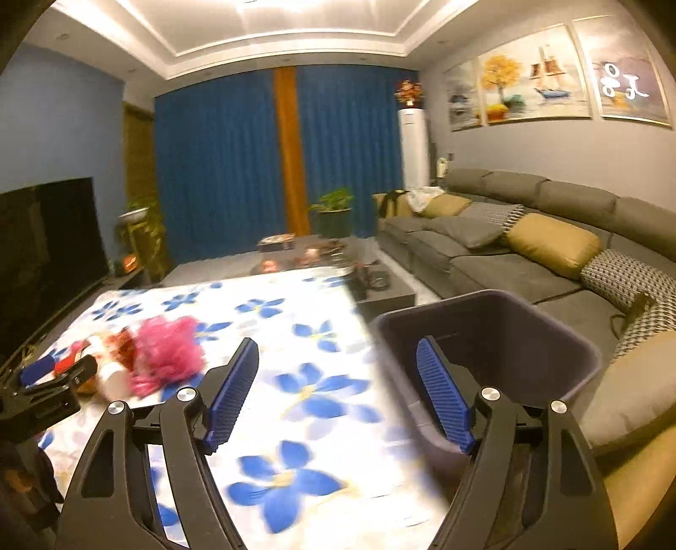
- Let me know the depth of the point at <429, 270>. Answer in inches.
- 68.8in.
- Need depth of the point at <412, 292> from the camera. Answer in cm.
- 101.6cm.
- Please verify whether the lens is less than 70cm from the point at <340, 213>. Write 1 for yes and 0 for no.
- 0
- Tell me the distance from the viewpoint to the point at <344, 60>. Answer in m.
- 2.461m.
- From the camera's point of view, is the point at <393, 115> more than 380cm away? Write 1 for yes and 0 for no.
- 0
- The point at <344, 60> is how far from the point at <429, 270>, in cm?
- 282.9cm.
